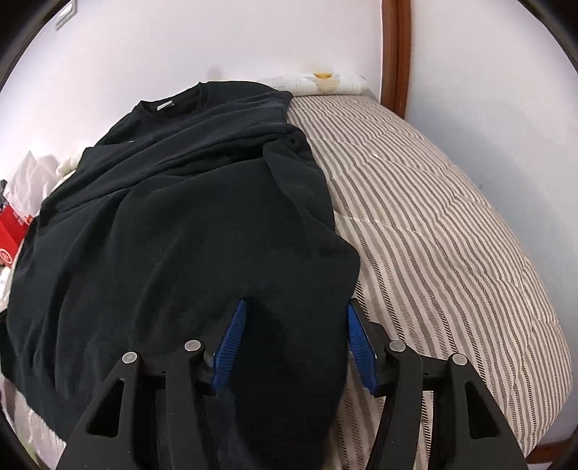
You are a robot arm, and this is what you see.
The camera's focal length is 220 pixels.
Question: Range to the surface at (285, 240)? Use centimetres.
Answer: approximately 14.3 centimetres

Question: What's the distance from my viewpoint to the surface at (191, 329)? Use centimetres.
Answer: approximately 11.6 centimetres

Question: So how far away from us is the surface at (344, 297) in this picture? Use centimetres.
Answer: approximately 12.3 centimetres

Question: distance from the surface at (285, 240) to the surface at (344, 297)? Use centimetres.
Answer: approximately 5.2 centimetres

